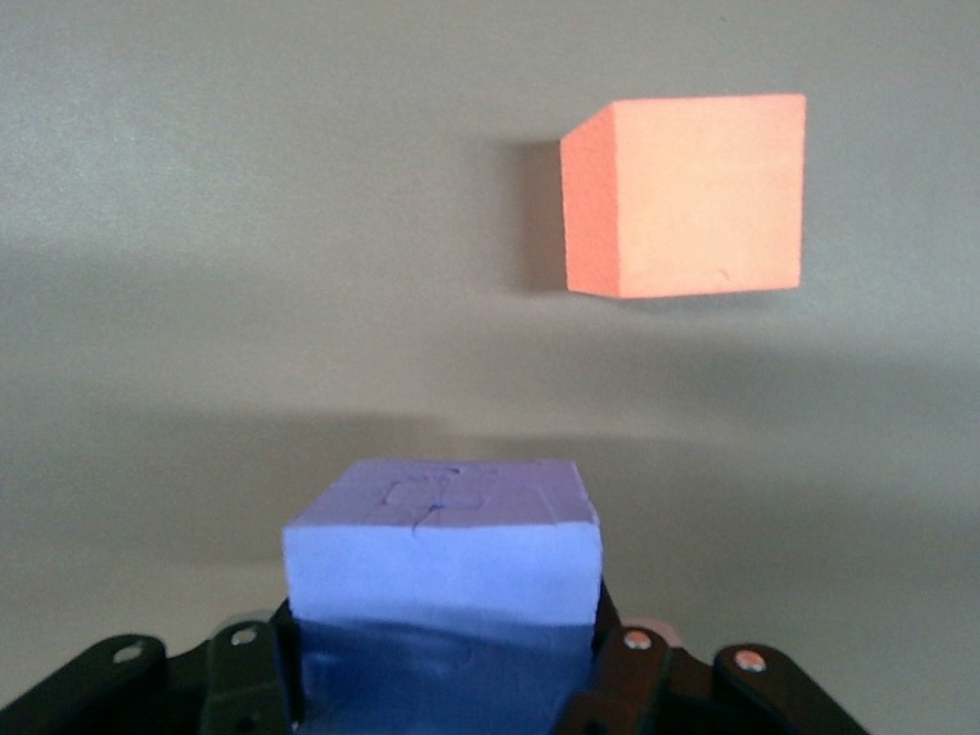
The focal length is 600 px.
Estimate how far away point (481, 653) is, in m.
0.114
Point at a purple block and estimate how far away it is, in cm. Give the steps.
Pixel: (444, 578)
Opposite edges: (290, 597), (597, 597)
Size in the image = 597 - 290 = 307 px
Physical size ≈ 6.0 cm
Distance from the camera = focal length · physical size / size in the image = 600 · 6.0 / 307 = 11.7 cm
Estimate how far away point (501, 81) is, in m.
0.223
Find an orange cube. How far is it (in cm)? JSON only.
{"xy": [682, 190], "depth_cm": 17.9}
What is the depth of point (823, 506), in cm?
27.6
